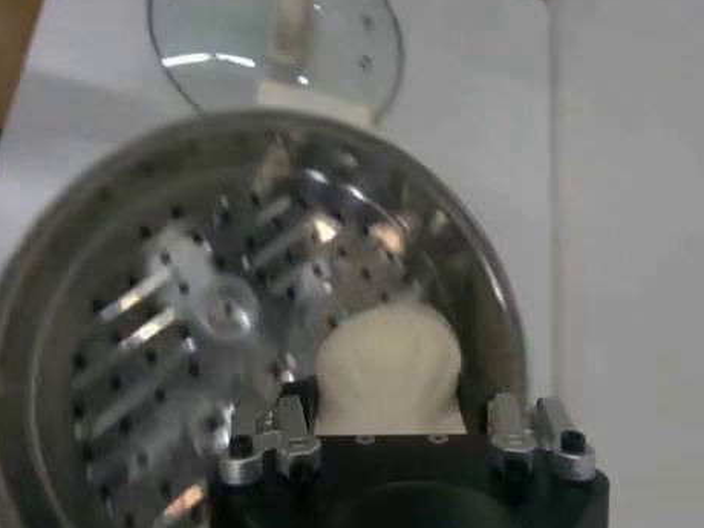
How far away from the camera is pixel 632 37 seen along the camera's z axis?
558 mm

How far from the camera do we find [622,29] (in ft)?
1.885

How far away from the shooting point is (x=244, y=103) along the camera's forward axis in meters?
0.540

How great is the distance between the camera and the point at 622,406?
494 mm

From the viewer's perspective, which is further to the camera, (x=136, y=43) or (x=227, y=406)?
(x=136, y=43)

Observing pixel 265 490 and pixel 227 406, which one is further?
pixel 227 406

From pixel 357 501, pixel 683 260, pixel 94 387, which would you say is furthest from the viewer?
pixel 683 260

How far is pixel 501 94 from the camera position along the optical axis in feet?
2.105

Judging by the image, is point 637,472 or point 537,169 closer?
point 637,472

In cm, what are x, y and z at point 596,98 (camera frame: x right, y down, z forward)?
(29.4, -19.9, 59.9)

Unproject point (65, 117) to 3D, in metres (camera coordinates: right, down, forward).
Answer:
(-0.277, -0.141, 0.493)

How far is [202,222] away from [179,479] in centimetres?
16.7

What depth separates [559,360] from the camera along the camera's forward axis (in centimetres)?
57.4

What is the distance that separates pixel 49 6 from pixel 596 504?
62.4 centimetres

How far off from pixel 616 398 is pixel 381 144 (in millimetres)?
374

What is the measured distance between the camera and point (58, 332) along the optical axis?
309 mm

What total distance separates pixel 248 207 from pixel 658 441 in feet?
1.376

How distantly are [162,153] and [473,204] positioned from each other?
39.0cm

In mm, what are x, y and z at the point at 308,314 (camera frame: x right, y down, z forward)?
(-31, 36, 359)

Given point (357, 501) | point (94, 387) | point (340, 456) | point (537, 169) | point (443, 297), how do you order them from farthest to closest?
1. point (537, 169)
2. point (443, 297)
3. point (94, 387)
4. point (340, 456)
5. point (357, 501)

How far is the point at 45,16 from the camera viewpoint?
0.513 metres

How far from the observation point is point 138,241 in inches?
13.22

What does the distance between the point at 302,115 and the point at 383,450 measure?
0.217 metres
